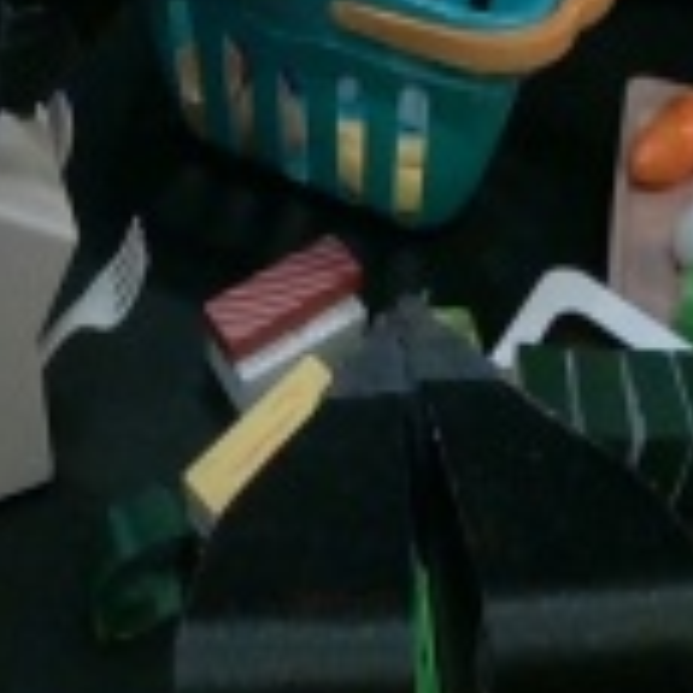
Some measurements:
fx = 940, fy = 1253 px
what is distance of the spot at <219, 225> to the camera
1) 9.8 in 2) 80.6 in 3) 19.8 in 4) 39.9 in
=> 3
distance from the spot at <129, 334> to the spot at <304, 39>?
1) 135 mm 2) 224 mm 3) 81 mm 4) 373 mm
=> 1
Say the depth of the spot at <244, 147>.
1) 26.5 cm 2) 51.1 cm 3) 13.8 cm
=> 2
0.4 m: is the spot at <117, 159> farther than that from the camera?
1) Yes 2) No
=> 1
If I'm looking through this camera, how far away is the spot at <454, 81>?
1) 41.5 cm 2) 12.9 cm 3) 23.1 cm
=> 1
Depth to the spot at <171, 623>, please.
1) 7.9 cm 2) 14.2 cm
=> 1
